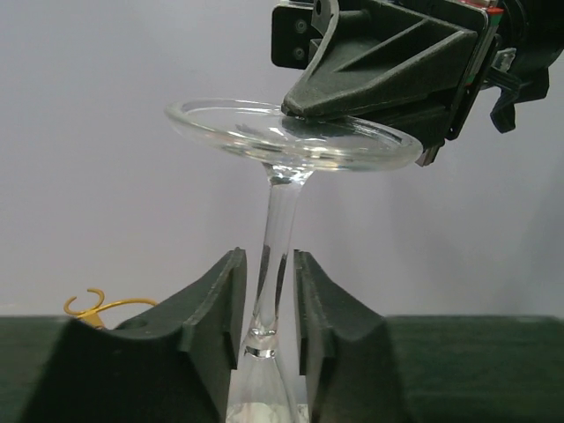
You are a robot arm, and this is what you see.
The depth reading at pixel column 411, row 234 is 51.8cm.
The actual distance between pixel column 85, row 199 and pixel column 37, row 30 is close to 21.6cm.
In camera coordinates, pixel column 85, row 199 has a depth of 49.4cm.
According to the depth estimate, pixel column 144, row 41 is 41.3cm from the camera.
